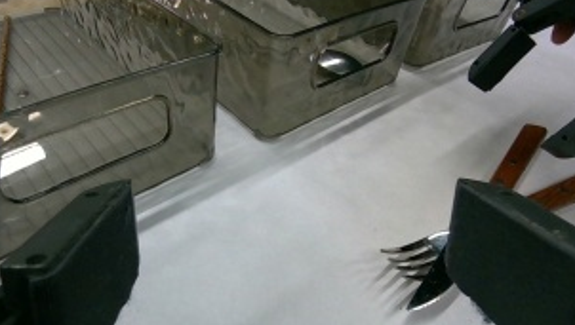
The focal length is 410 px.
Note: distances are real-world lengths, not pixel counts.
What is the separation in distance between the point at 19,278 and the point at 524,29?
29.1 cm

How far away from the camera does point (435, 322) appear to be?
0.198m

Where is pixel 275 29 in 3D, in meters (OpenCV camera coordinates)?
(-0.013, -0.130, 0.406)

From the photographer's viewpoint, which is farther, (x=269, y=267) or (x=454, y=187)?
(x=454, y=187)

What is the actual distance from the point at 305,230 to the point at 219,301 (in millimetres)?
63

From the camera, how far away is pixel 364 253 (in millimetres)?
222

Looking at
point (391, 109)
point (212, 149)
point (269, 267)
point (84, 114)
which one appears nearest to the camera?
point (84, 114)

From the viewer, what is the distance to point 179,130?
221mm

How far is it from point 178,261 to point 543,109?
32.3cm

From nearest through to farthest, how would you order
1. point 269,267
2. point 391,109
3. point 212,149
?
point 269,267 < point 212,149 < point 391,109

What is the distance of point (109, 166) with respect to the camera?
20.2 centimetres

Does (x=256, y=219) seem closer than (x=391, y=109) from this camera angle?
Yes

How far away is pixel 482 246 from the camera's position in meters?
0.086

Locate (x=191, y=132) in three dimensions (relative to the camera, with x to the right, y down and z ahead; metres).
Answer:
(-0.054, -0.017, 0.229)

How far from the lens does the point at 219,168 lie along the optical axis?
0.836 ft

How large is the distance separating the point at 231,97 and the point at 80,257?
0.225 m

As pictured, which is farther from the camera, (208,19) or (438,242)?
(208,19)

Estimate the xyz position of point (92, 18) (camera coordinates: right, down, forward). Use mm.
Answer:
(-157, -116, 324)

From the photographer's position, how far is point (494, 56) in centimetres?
27.0

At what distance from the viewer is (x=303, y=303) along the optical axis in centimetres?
19.6

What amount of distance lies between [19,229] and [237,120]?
0.501ft

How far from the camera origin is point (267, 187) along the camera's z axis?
0.249m

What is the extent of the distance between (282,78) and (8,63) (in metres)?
0.220
